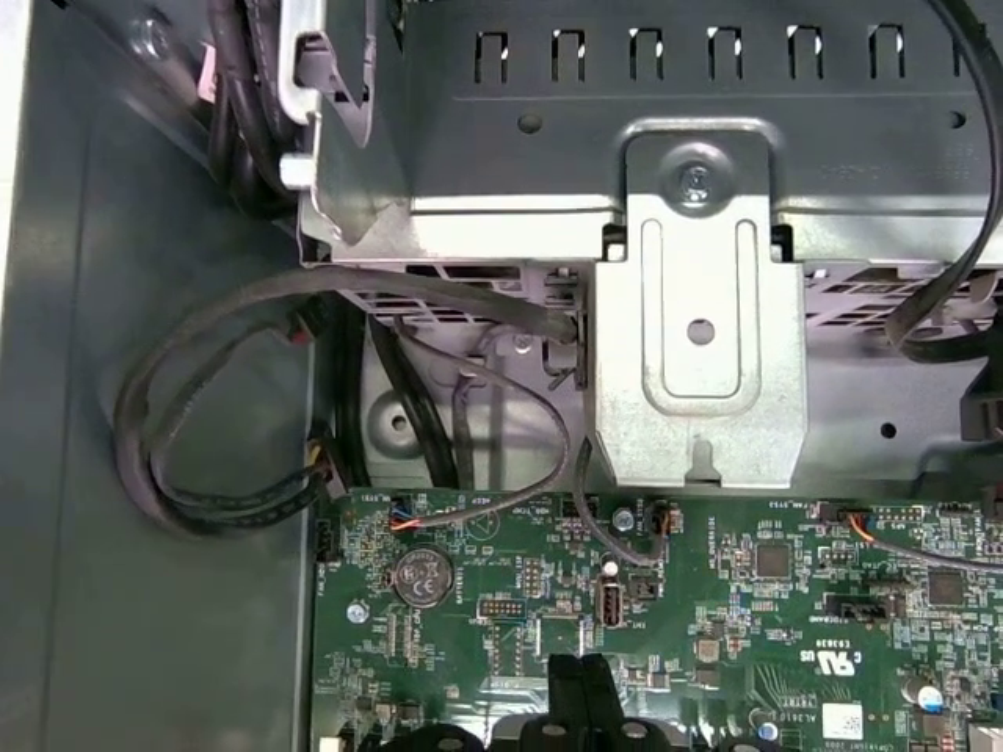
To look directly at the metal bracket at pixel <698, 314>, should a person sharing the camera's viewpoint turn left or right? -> right
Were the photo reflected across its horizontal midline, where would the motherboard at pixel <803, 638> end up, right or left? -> right
